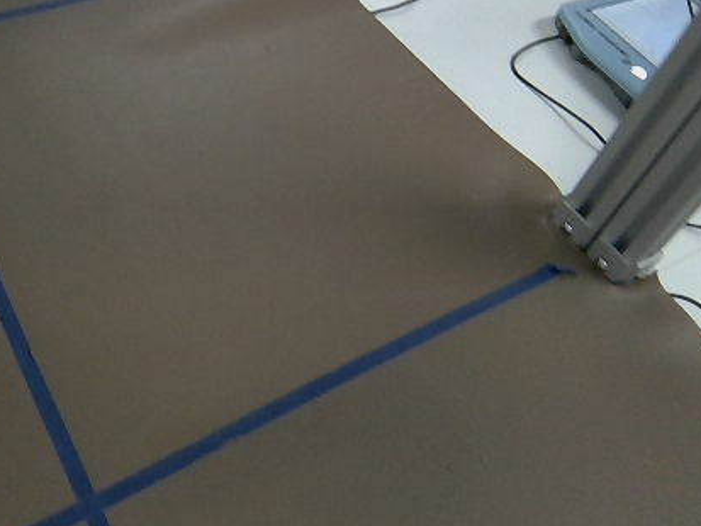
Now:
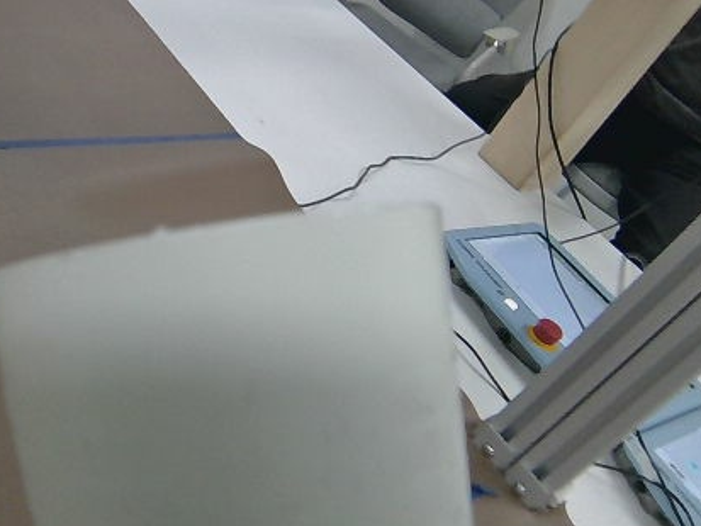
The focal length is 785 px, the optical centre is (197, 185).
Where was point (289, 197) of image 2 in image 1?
[358, 6]
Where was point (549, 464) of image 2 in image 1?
[628, 234]
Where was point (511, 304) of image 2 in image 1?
[640, 73]
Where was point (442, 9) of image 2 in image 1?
out of view
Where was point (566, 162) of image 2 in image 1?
out of view
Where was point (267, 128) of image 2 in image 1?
out of view
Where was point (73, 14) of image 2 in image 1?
out of view
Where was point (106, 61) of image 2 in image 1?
out of view
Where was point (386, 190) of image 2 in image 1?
out of view
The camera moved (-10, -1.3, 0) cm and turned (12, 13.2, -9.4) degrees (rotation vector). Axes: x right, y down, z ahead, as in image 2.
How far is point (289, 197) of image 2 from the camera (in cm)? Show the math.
In image 1: (358, 6)
Lens distortion: small
Corrected for the turn = (358, 6) rotated by (-12, -13.2, 9.4) degrees = (186, 188)
Parallax in x = 186 - 289 = -103 px
Pixels from centre = 186 - 197 = -11 px
Depth = (focal length * move right - pixels from centre * move ahead) / parallax = (785 * (-10) - (-11) * 0) / (-103) = (-7850 - 0) / (-103) = -7850 / (-103) = 76.2 cm
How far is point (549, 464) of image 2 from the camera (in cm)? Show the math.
In image 1: (628, 234)
Lens distortion: small
Corrected for the turn = (628, 234) rotated by (-12, -13.2, 9.4) degrees = (403, 445)
Parallax in x = 403 - 549 = -146 px
Pixels from centre = 403 - 197 = 206 px
Depth = (focal length * move right - pixels from centre * move ahead) / parallax = (785 * (-10) - 206 * 0) / (-146) = (-7850 - 0) / (-146) = -7850 / (-146) = 53.8 cm
